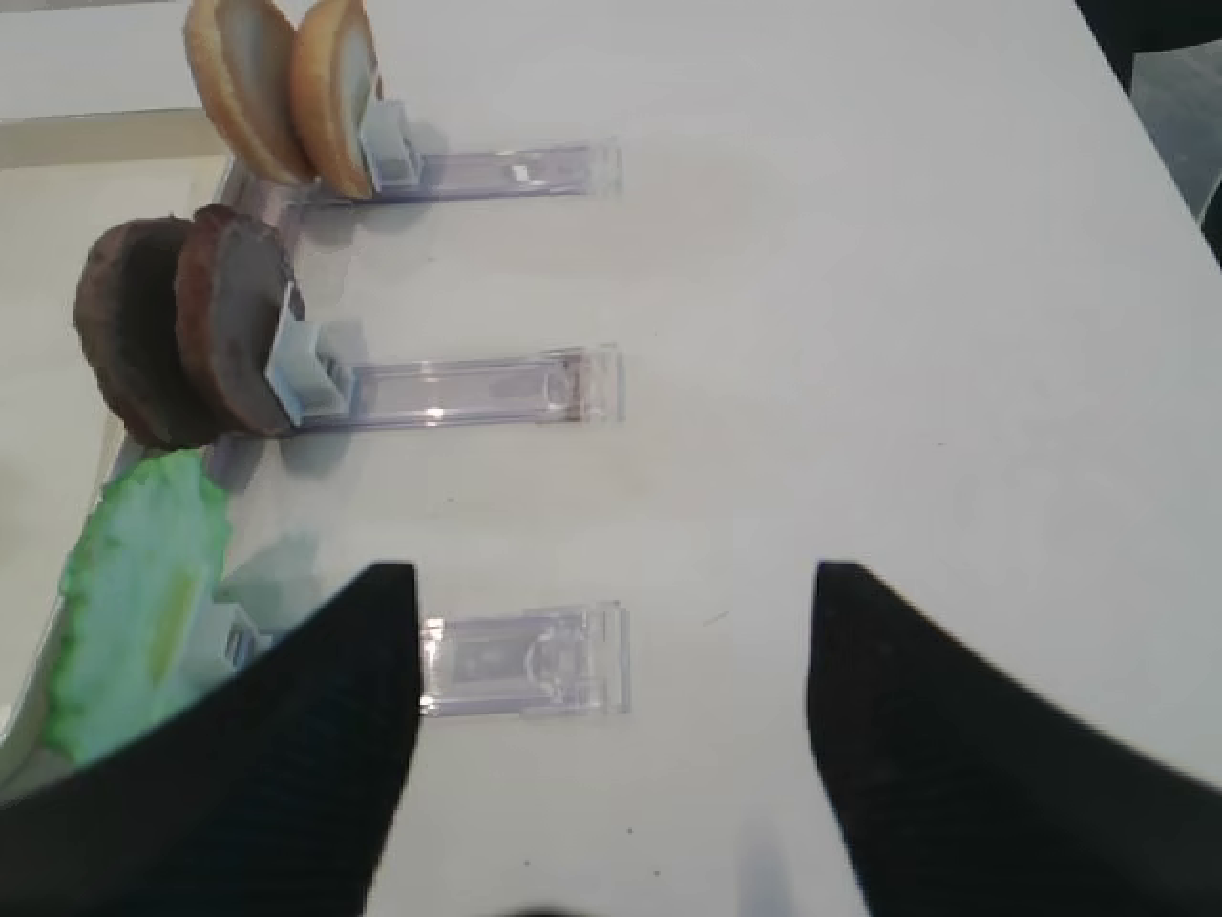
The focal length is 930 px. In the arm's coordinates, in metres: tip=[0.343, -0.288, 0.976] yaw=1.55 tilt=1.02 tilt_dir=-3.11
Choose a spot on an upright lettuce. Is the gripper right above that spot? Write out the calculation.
Upright lettuce: pixel (134, 595)
Where the gripper would land: (667, 909)
Error right in the picture ≈ -0.144 m
Error up in the picture ≈ 0.068 m
Picture right, in the arm's axes = (cos(yaw), sin(yaw)) = (cos(1.55), sin(1.55)) = (0.021, 1.000)
Picture up, in the arm's axes = (-sin(yaw), cos(yaw)) = (-1.000, 0.021)
Move = error right × picture right + error up × picture up = -0.144 × (0.021, 1.000) + 0.068 × (-1.000, 0.021) = (-0.071, -0.143) m
New position = tip + move = (0.343, -0.288) + (-0.071, -0.143) = (0.272, -0.431) m
Distance to move = √((-0.071)² + (-0.143)²) = 0.160 m
Lined up (within 0.02 m)? 0.160 ≥ 0.02, so no
